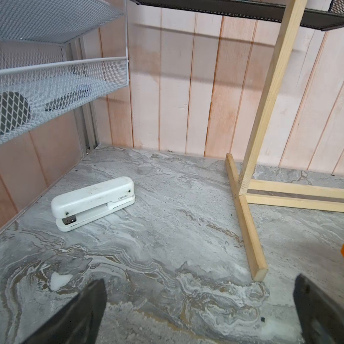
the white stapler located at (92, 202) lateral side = left
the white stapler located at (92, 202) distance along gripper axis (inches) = 6
